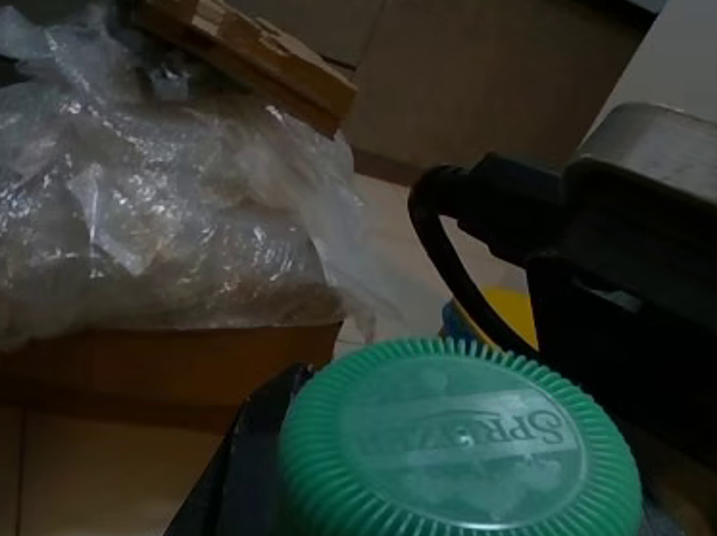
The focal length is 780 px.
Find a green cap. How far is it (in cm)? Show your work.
Location: (458, 513)
Opposite edges: (279, 521), (635, 530)
Apparent span = √((635 − 279)² + (530 − 521)²) = 356 px
Real span ≈ 3.0 cm
Depth = focal length × real span ÷ apparent span = 780 × 3.0 ÷ 356 = 6.6 cm
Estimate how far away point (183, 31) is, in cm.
95.2
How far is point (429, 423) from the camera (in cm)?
6.9
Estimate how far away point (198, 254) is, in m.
0.940
